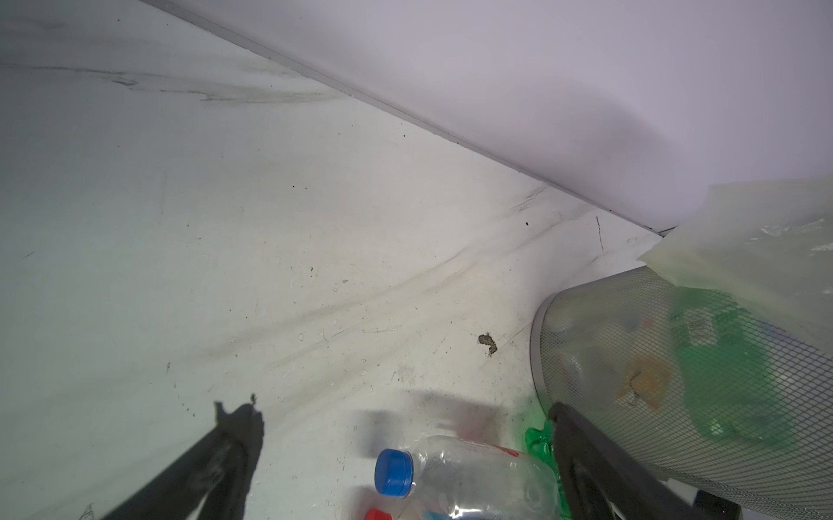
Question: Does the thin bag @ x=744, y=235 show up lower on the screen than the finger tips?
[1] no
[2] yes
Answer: [1] no

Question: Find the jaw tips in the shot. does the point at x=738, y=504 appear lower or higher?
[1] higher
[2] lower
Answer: [2] lower

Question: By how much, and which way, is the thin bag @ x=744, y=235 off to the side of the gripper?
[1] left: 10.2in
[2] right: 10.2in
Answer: [2] right: 10.2in

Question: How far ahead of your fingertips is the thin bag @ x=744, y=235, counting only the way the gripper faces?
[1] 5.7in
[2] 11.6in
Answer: [1] 5.7in

